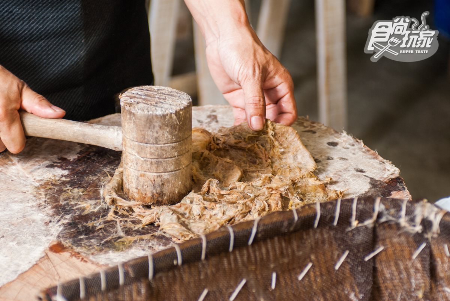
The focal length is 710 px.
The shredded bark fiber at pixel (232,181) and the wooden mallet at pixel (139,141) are 14 centimeters apart.
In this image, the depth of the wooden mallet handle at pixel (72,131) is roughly 91 centimeters.
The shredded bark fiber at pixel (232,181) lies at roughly 91 centimeters from the camera.
